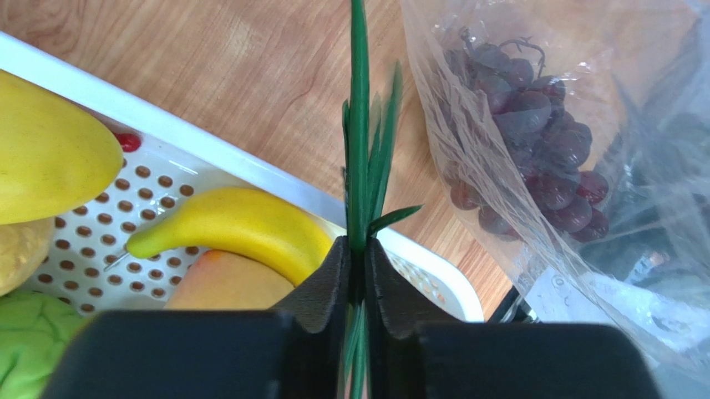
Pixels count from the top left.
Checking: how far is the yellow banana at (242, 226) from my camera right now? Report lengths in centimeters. It's 18.9 centimeters away.
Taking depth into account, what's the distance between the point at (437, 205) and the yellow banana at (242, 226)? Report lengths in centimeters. They're about 14.8 centimeters apart.
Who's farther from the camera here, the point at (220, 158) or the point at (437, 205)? I'd go with the point at (437, 205).
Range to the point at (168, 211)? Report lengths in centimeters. Somewhere near 20.4 centimeters.
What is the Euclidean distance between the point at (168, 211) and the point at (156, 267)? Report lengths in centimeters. It's about 3.5 centimeters.
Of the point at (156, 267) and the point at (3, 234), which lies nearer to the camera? The point at (3, 234) is the nearer one.
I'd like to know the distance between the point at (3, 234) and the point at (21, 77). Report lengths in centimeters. It's about 7.3 centimeters.
